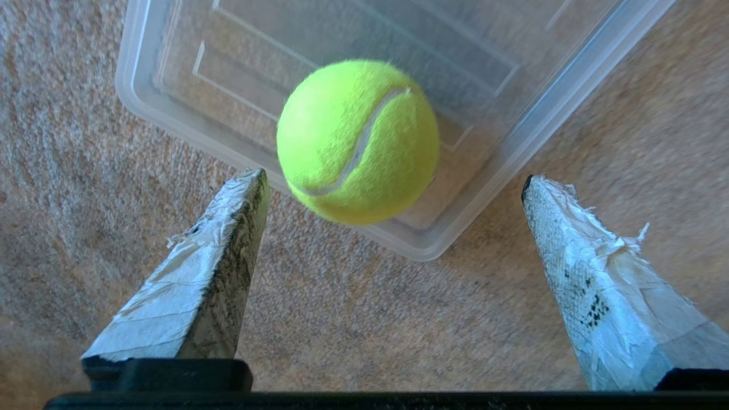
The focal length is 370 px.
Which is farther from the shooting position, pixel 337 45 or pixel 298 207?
pixel 298 207

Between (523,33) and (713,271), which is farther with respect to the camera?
(713,271)

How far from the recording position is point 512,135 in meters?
0.173

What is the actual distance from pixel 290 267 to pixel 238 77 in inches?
4.67

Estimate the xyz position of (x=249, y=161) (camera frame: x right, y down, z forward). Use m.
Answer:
(-0.062, -0.026, 0.198)

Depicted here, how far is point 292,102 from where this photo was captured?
13.1 centimetres

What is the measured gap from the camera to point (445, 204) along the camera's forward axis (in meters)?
0.194

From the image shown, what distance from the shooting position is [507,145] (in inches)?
6.92

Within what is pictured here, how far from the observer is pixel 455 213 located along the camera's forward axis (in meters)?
0.195

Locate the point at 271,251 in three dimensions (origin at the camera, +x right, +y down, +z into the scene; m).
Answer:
(-0.058, 0.027, 0.229)

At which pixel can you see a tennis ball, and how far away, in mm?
(358, 141), 120 mm

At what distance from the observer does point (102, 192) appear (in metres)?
0.221

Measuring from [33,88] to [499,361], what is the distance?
32.8cm

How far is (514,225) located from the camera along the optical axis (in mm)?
199

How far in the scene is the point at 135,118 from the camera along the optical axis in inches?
7.67

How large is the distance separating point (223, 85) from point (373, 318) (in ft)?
0.561

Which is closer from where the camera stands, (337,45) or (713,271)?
(337,45)
